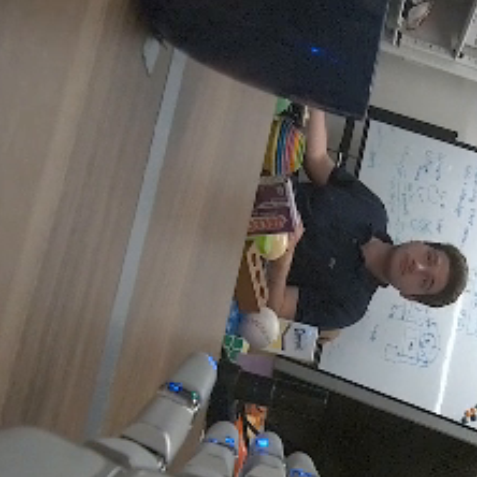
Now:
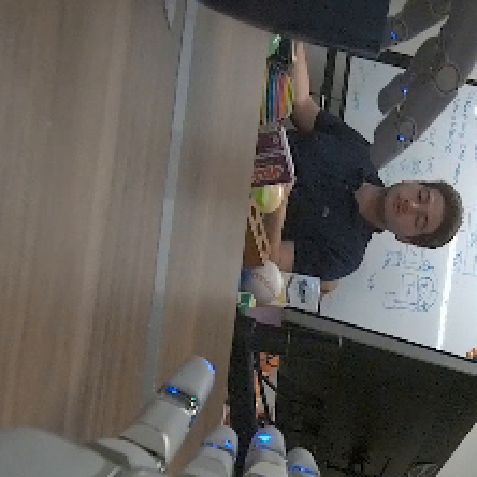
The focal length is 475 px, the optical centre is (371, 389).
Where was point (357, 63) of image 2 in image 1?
[376, 126]
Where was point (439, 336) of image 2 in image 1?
[438, 393]
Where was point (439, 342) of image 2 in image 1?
[437, 401]
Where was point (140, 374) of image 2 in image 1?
[80, 428]
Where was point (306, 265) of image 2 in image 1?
[308, 313]
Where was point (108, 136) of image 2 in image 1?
[52, 176]
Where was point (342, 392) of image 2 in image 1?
[330, 445]
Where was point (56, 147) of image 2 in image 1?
out of view
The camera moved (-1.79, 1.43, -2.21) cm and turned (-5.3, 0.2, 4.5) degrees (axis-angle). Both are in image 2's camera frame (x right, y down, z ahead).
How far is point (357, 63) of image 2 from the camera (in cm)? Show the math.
In image 1: (376, 126)
Lens distortion: small, but non-square pixels can throw off triangulation
Estimated depth ≈ 195.0 cm
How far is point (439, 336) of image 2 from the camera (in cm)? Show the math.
In image 1: (438, 393)
Lens distortion: small
Corrected for the turn = (438, 393) rotated by (5.3, -0.2, -4.5) degrees = (435, 344)
Disparity in y = 344 - 336 = 8 px, too small to triangulate
Estimated depth ≈ 206.1 cm
